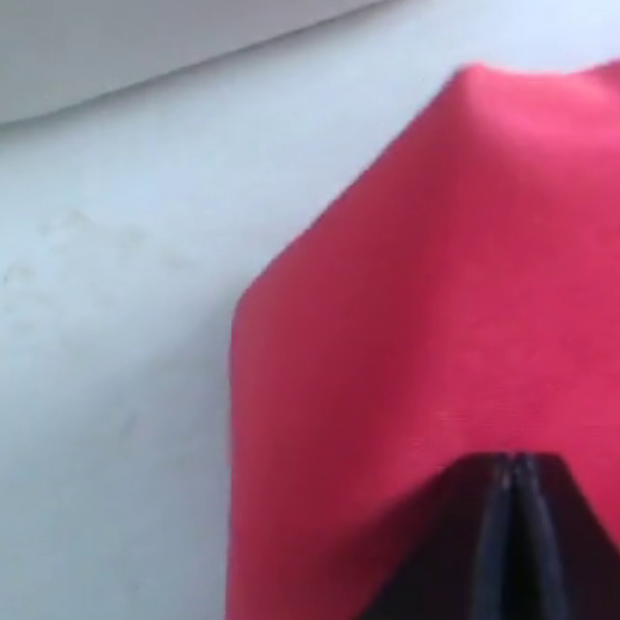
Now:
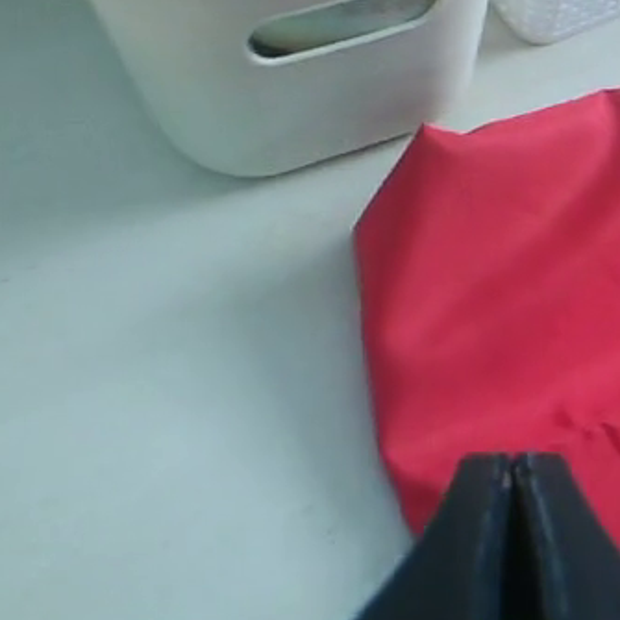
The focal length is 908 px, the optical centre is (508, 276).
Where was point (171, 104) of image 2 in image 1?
out of view
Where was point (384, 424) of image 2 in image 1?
out of view
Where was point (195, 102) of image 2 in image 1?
out of view
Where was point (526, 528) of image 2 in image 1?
on the gripper
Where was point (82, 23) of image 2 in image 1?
out of view
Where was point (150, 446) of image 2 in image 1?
out of view
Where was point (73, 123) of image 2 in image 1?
out of view
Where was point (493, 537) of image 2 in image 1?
on the gripper
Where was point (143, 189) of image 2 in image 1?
out of view
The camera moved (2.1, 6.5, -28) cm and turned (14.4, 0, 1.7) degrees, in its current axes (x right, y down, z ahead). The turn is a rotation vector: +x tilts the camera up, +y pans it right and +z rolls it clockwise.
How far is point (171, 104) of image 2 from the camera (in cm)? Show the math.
Same point in image 1: out of view, so can't triangulate
Estimated depth ≈ 39.0 cm
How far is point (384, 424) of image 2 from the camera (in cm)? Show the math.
Same point in image 1: out of view, so can't triangulate
Estimated depth ≈ 38.7 cm
